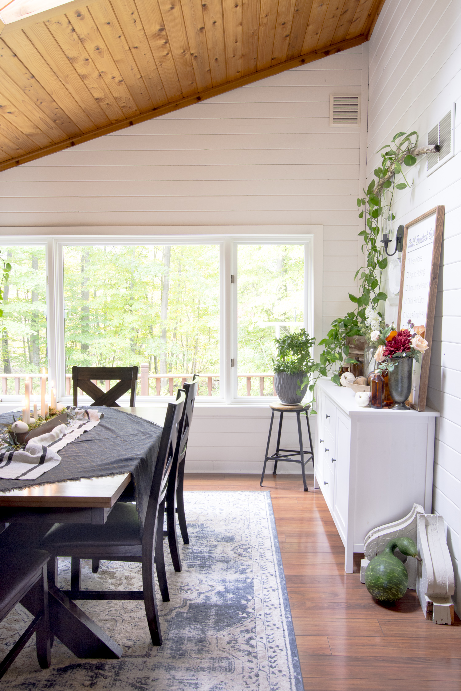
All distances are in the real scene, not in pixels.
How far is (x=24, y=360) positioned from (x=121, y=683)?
3010 millimetres

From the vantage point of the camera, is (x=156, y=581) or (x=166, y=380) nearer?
(x=156, y=581)

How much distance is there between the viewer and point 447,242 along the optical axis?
2.22 metres

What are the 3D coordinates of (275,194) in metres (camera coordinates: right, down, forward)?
(0.37, -1.24, 3.79)

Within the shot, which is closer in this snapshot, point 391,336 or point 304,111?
point 391,336

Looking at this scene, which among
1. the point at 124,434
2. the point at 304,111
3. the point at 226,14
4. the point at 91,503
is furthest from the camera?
the point at 304,111

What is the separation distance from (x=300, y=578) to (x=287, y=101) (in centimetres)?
347

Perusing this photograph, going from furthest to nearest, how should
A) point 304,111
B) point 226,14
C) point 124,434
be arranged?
point 304,111
point 226,14
point 124,434

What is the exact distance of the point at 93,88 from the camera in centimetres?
325

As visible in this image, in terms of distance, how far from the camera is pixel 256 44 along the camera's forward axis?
11.0 ft

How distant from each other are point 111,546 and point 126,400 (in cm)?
236

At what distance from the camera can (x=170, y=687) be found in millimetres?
1612

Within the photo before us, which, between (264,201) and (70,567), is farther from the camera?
(264,201)

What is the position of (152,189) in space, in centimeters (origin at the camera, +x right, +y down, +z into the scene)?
(-65, -129, 382)

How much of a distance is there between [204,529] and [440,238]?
2140 mm

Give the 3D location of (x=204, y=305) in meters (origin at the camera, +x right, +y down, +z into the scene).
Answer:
(-0.23, -0.35, 3.98)

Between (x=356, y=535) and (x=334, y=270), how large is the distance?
2160 millimetres

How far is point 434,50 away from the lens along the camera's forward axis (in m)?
2.38

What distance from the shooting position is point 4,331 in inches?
159

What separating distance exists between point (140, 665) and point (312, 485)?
7.19 ft

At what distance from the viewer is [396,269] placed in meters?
2.97

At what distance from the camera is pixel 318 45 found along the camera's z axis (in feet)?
11.9

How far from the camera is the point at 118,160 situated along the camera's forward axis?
12.5ft
